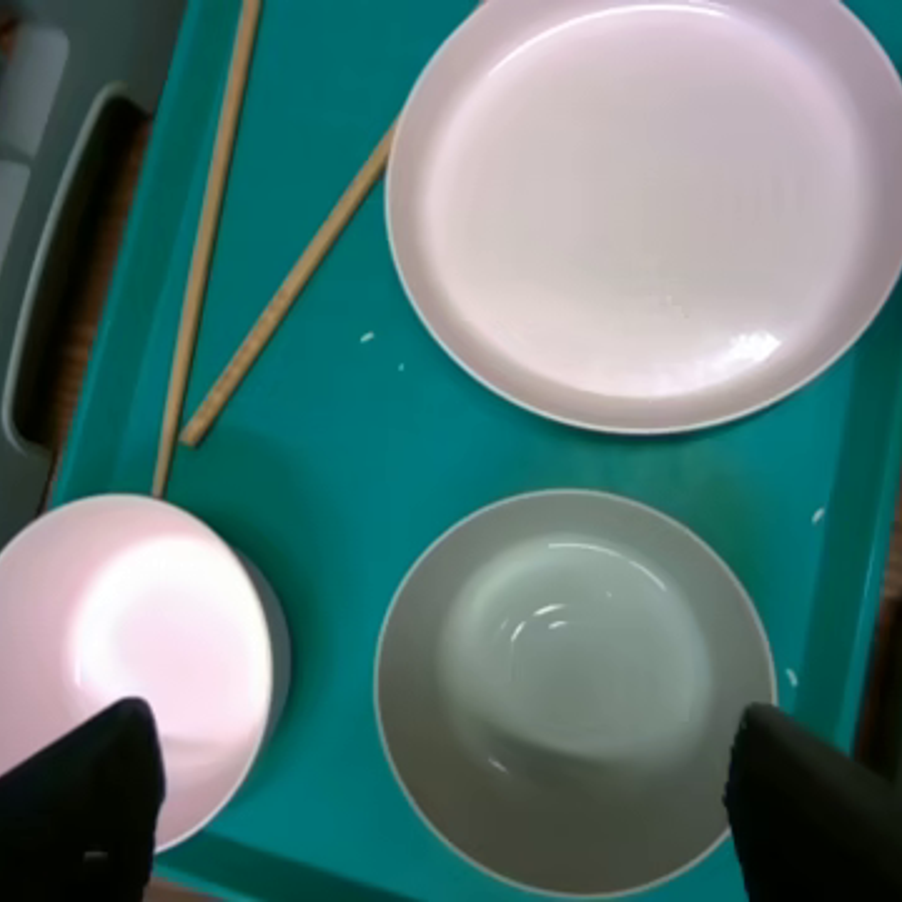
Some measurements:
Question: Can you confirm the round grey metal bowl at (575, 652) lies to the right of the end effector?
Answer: Yep.

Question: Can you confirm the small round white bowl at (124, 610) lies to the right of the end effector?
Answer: Nope.

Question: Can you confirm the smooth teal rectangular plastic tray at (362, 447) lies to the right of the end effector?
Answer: Nope.

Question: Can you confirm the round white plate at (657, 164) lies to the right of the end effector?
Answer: Yep.

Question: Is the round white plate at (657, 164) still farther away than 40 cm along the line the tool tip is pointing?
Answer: Nope.

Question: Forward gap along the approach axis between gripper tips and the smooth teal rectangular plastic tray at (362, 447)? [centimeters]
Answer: 21.6

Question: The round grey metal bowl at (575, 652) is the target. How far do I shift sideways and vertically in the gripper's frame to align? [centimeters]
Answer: right 4.6; down 11.3

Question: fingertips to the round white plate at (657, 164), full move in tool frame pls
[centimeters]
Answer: right 7.9; up 4.2; forward 24.8

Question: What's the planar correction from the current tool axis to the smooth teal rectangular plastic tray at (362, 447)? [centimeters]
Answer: left 3.2; down 6.0

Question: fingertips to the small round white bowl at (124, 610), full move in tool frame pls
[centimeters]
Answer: left 12.3; down 11.5; forward 18.4

